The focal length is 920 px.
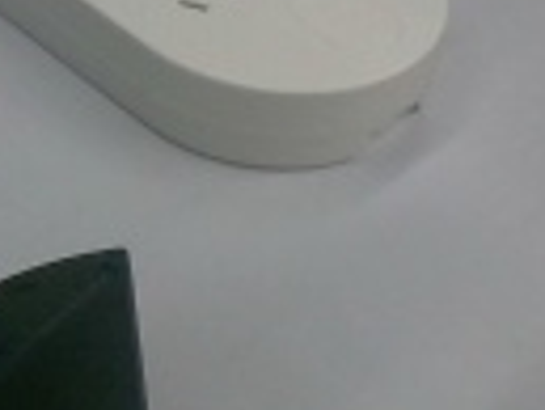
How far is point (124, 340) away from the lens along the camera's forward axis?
0.087 meters

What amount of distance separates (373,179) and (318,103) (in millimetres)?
32

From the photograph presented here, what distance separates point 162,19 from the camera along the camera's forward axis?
256 mm

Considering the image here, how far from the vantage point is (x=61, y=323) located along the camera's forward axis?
3.13 inches

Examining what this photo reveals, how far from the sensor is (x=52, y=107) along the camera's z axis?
0.274 metres

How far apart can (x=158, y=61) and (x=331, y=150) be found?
2.00 inches

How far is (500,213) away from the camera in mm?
260

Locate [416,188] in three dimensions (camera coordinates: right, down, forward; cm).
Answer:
(4.2, -0.5, 26.4)

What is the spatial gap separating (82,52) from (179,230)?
6.1 cm

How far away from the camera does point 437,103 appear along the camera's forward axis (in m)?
0.288

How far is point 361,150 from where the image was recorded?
27.1 centimetres

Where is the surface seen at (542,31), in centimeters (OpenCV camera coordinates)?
(9.6, -6.2, 31.6)

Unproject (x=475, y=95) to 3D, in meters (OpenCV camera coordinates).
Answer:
(0.066, -0.036, 0.292)

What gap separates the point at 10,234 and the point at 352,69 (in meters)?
0.094

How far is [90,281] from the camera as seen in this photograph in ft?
0.278

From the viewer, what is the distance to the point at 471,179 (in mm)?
267
